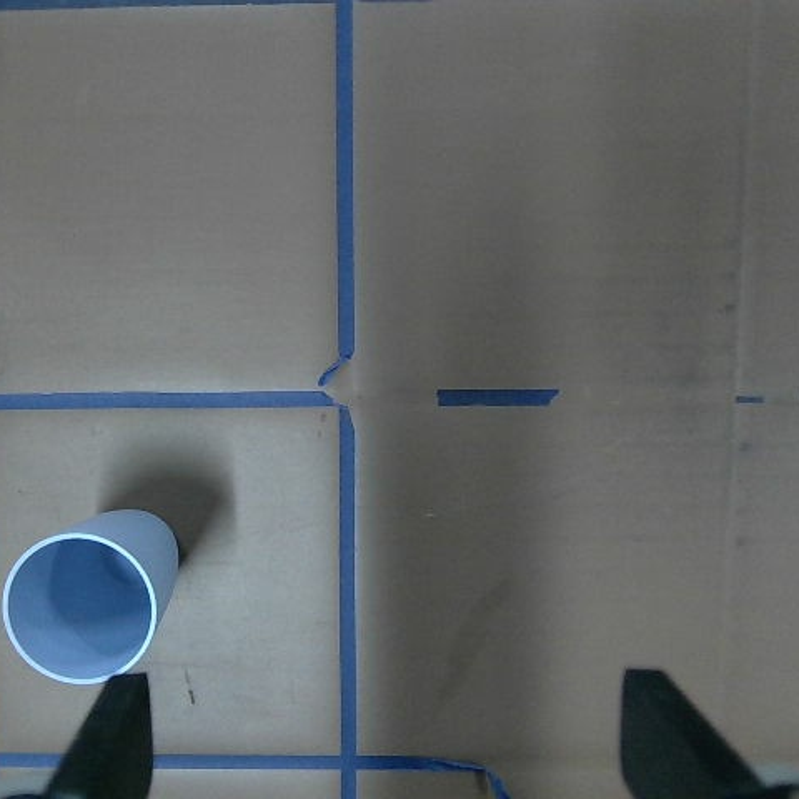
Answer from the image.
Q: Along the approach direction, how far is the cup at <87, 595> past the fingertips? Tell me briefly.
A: Approximately 297 mm.
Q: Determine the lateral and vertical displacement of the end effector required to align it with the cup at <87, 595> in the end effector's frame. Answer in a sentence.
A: It's 159 mm to the left and 90 mm down in the gripper's frame.
